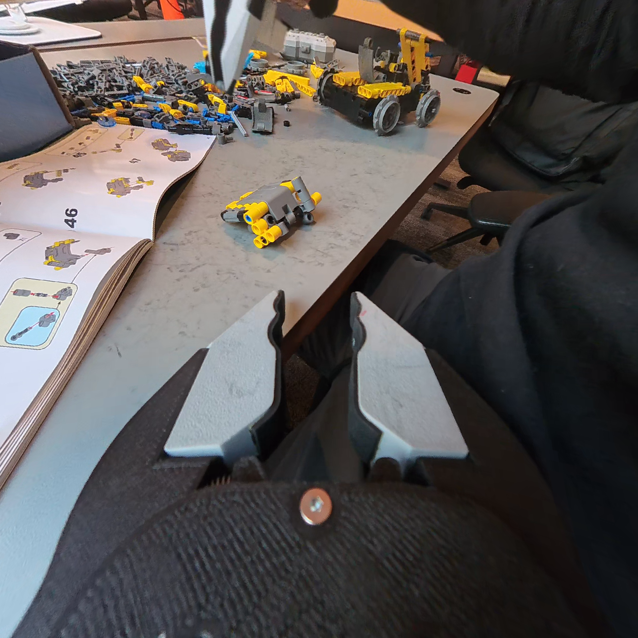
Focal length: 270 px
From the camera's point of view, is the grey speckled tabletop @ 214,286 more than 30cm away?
Nope.
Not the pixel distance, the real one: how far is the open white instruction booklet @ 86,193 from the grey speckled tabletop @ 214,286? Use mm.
It comes to 114mm.
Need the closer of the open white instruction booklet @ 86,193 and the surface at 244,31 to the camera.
It looks like the open white instruction booklet @ 86,193 is nearer.
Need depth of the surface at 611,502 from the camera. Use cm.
Depth: 9.4cm.
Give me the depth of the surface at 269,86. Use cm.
It's 38.4cm away.
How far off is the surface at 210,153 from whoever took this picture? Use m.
0.264m.
